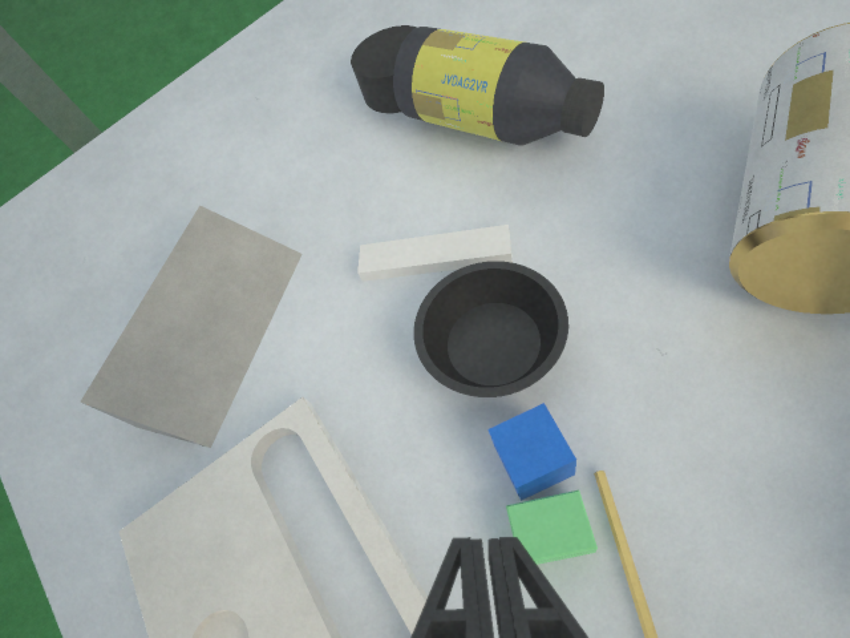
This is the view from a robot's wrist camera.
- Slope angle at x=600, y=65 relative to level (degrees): 0°
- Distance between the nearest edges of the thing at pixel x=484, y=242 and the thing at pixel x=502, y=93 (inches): 2 in
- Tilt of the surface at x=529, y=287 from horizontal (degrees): 67°
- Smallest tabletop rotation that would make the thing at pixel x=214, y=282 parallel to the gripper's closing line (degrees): 73°
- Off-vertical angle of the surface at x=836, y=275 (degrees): 0°
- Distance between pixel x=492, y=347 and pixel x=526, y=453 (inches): 3 in
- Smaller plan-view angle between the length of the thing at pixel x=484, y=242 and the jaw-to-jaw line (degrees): 1°
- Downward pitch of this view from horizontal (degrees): 57°
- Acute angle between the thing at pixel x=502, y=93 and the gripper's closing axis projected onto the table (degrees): 34°
